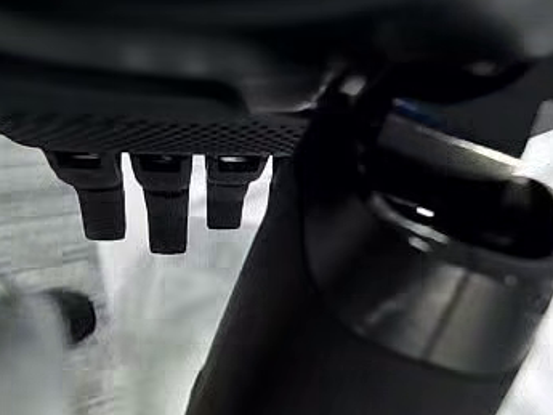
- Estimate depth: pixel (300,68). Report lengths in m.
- Depth: 0.062 m.
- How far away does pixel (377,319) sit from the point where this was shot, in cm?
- It's about 6.4 cm away.
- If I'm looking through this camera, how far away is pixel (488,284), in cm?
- 6.2 cm or so.
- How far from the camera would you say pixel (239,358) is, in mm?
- Roughly 78 mm from the viewpoint.
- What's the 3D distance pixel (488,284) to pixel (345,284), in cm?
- Straight line: 1.7 cm.
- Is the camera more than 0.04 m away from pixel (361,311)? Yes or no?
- yes
